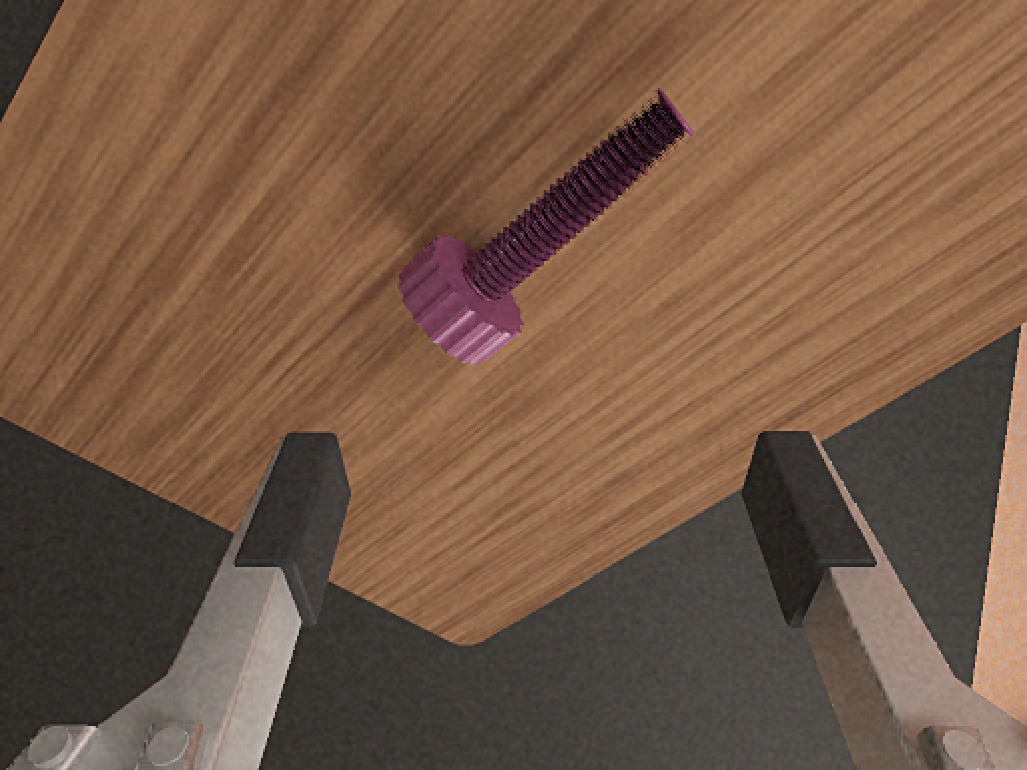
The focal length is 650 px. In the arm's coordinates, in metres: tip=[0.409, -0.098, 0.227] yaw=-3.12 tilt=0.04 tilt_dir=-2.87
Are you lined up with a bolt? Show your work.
Bolt: at (480, 283)
Where the gripper would land: (520, 192)
Offset right in the picture ≈ -0.015 m
Offset up in the picture ≈ -0.022 m
Picture right, in the arm's axes = (cos(yaw), sin(yaw)) = (cos(-3.12), sin(-3.12)) = (-1.000, -0.022)
Picture up, in the arm's axes = (-sin(yaw), cos(yaw)) = (0.022, -1.000)
Move = offset right × picture right + offset up × picture up = -0.015 × (-1.000, -0.022) + (-0.022) × (0.022, -1.000) = (0.015, 0.022) m
Target = tip + move = (0.409, -0.098) + (0.015, 0.022) = (0.424, -0.076) m
Length of the move = √(0.015² + 0.022²) = 0.027 m
Lined up (within 0.02 m)? 0.027 ≥ 0.02, so no
